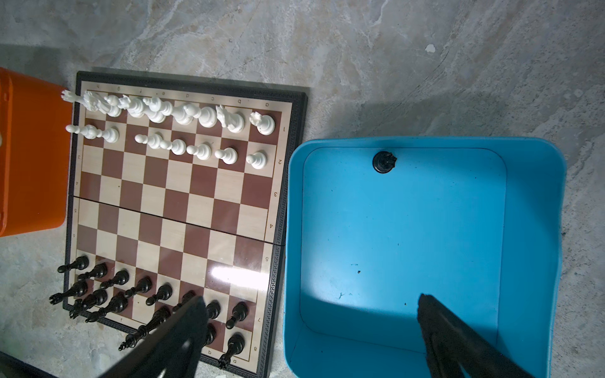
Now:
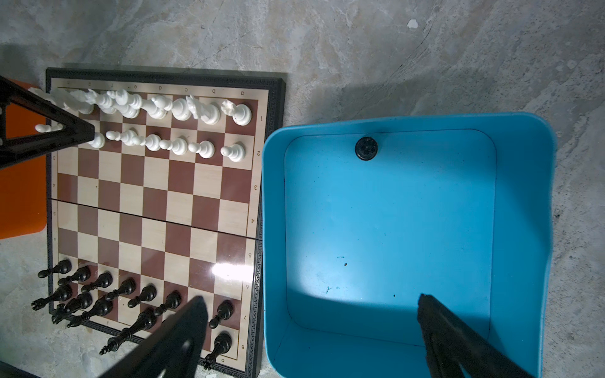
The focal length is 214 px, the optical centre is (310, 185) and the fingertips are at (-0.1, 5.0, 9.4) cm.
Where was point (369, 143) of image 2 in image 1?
[390, 159]
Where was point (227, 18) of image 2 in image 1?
[254, 34]
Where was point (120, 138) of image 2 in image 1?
[147, 141]
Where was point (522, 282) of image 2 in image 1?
[531, 295]
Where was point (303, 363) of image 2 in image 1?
[317, 366]
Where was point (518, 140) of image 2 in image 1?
[529, 162]
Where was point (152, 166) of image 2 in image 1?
[176, 169]
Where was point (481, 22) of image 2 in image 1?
[495, 50]
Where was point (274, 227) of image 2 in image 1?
[293, 233]
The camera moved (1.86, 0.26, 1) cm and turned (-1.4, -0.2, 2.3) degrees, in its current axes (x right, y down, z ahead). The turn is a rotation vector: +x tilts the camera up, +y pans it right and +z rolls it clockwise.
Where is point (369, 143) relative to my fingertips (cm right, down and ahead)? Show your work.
Same point in image 1: (390, 159)
Lens distortion: small
With the camera's turn undone = (390, 159) rotated by (1.4, 0.2, -2.3) degrees = (390, 150)
Disparity in x = 390 - 369 = 21 px
Pixels from centre = 390 - 310 = 80 px
Depth = (focal length * move right - pixels from centre * move ahead) / disparity = (214 * 1.86 - 80 * 1) / 21 = (398.04 - 80) / 21 = 318.04 / 21 = 15.1 cm
Right of the camera: about 4.2 cm
Down from the camera: about -2.8 cm
Offset = (right, down, depth) - fingertips = (4.2, -2.8, 15.1) - (-0.1, 5.0, 9.4) = (4.3, -7.8, 5.7) cm
Would closing now pinch that exact spot? no
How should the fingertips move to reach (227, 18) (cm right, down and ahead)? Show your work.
Same point in image 1: (254, 34)
Lens distortion: small
With the camera's turn undone = (254, 34) rotated by (1.4, 0.2, -2.3) degrees = (248, 29)
Disparity in x = 248 - 227 = 21 px
Pixels from centre = 248 - 310 = -62 px
Depth = (focal length * move right - pixels from centre * move ahead) / disparity = (214 * 1.86 - (-62) * 1) / 21 = (398.04 - (-62)) / 21 = 460.04 / 21 = 21.9 cm
Right of the camera: about -8.6 cm
Down from the camera: about -16.1 cm
Offset = (right, down, depth) - fingertips = (-8.6, -16.1, 21.9) - (-0.1, 5.0, 9.4) = (-8.5, -21.1, 12.5) cm
Would closing now pinch that exact spot? no
